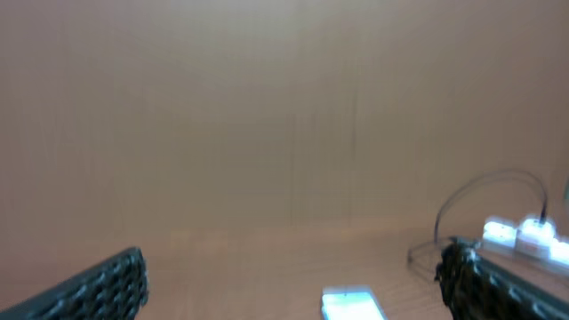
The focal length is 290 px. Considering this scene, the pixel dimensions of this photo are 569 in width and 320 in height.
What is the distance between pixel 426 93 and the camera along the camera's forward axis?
68.3cm

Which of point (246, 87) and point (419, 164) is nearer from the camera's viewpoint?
point (246, 87)

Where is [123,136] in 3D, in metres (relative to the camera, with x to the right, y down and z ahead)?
(-0.317, -0.047, 0.563)

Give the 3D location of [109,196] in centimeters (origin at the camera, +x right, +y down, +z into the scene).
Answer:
(-35.5, 7.2, 58.0)

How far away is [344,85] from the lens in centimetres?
63.7

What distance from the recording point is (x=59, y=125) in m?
0.54

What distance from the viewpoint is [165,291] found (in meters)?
0.44

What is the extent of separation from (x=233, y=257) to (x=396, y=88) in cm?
51.1

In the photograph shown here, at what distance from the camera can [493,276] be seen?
0.240 ft

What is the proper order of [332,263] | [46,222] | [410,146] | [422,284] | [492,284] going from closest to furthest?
[492,284] → [422,284] → [332,263] → [46,222] → [410,146]

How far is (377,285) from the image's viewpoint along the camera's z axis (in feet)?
1.48

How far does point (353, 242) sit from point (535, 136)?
2.047 feet

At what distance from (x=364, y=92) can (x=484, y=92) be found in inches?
12.80

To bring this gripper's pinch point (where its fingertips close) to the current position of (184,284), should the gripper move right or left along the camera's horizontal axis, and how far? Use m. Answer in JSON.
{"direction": "left", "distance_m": 0.158}

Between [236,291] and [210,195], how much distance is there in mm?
239

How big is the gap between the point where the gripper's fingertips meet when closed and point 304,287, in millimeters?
392

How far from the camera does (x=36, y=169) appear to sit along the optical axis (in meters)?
0.54

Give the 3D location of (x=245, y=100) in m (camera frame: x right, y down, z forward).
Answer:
(-0.081, -0.125, 0.598)

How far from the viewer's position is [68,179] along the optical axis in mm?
559

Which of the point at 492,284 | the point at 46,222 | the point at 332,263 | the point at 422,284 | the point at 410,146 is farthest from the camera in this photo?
the point at 410,146

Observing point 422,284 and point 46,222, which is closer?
point 422,284

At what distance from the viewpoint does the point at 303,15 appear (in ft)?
1.93

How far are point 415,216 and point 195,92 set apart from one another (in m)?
0.58

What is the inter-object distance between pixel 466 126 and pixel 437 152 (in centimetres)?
9.9

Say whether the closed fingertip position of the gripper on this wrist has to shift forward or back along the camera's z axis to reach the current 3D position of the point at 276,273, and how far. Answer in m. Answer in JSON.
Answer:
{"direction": "forward", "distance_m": 0.390}

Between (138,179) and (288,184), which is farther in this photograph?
(288,184)

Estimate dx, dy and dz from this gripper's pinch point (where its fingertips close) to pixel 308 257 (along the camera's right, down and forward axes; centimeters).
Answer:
(4.5, 14.5, 43.8)
